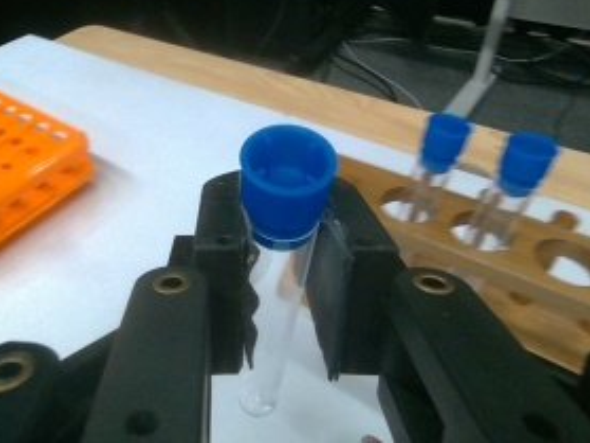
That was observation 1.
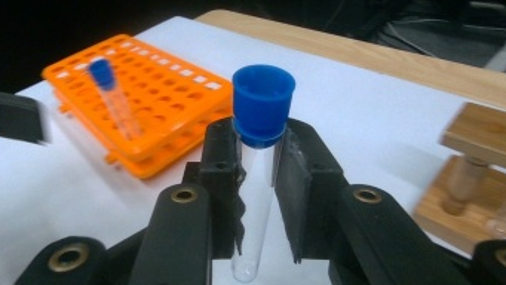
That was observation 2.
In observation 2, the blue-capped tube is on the left.
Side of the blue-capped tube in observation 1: right.
